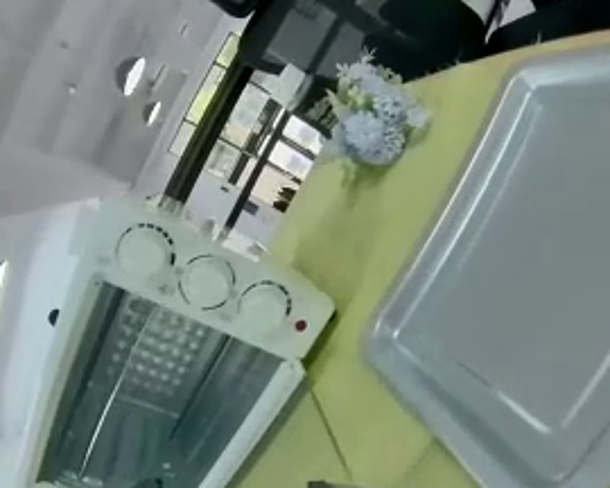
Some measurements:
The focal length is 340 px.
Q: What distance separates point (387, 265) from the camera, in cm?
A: Around 36.1 centimeters.
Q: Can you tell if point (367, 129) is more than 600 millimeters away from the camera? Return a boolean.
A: false
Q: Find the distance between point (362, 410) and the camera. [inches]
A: 11.0 inches.
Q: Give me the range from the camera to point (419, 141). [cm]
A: It's roughly 42.4 centimeters from the lens.
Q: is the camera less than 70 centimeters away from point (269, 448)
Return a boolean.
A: true
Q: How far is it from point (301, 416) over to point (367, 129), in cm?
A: approx 33.4 centimeters
